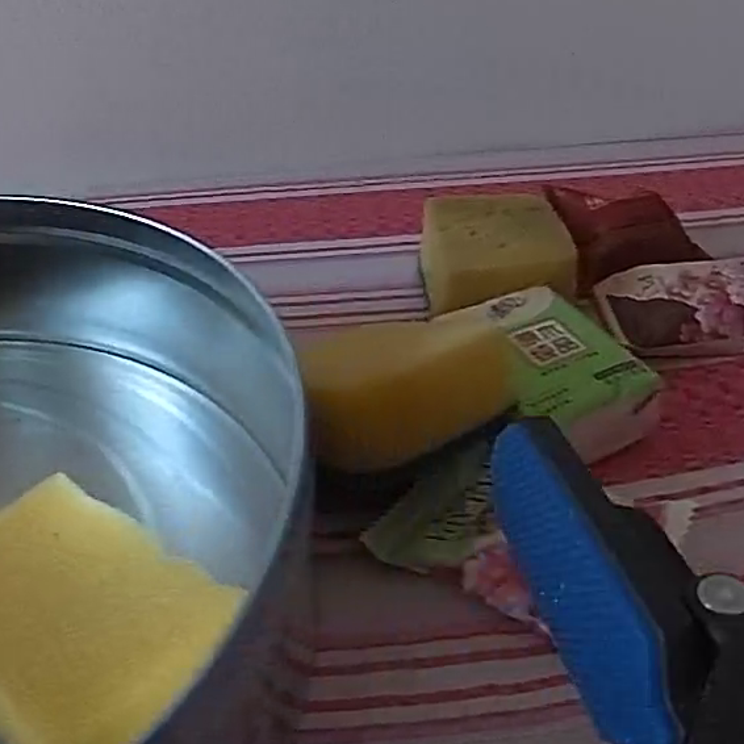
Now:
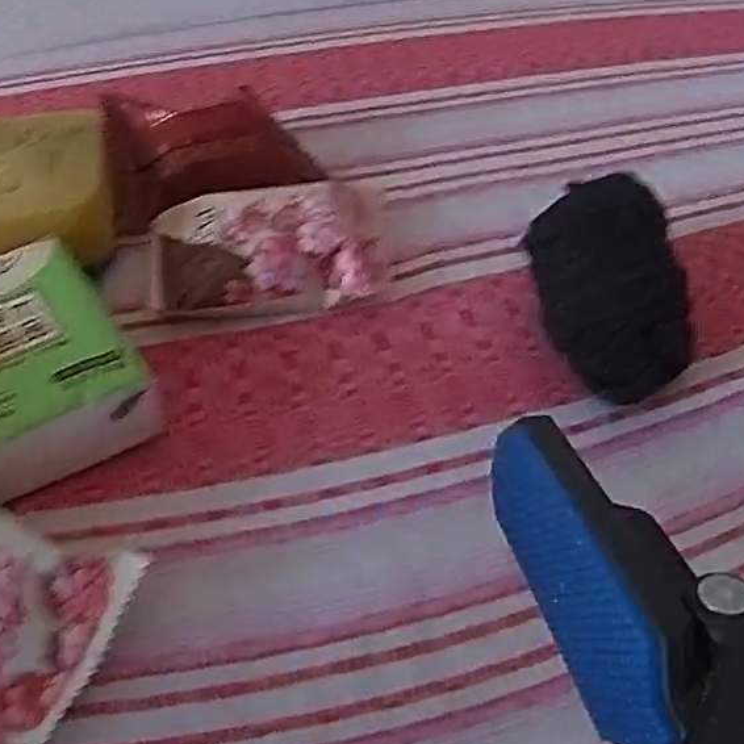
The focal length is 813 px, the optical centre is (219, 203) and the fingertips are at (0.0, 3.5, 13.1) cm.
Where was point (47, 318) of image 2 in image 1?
[571, 338]
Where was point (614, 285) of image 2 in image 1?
out of view
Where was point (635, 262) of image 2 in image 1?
out of view
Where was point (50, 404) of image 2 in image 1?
[597, 395]
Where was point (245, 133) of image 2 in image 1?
[662, 221]
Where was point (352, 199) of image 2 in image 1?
out of view
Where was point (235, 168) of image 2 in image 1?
[657, 247]
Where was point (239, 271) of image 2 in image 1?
[690, 316]
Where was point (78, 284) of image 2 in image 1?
[581, 317]
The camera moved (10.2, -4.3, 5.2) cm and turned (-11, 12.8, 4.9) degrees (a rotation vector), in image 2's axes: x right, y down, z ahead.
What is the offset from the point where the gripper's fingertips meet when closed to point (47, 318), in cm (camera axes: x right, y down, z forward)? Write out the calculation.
In image 1: (571, 338)
Lens distortion: too large to triangulate
Depth by eye ≈ 20.8 cm
Right of the camera = (x - centre x) * depth / focal length = (47 - 219) * 20.8 / 813 = -4.4 cm
Down from the camera = (y - centre y) * depth / focal length = (318 - 203) * 20.8 / 813 = 2.9 cm
Offset = (right, down, depth) - fingertips = (-4.4, 2.9, 20.8) - (0.0, 3.5, 13.1) = (-4.4, -0.6, 7.7) cm
Is that point where the fingertips would close? no
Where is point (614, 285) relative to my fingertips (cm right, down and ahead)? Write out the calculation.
In image 1: out of view, so can't triangulate
Depth by eye ≈ 19.2 cm
Right of the camera ≈ 10.2 cm
Down from the camera ≈ 2.1 cm
Offset = (right, down, depth) - fingertips = (10.2, 2.1, 19.2) - (0.0, 3.5, 13.1) = (10.2, -1.4, 6.1) cm
Is that point where the fingertips would close? no
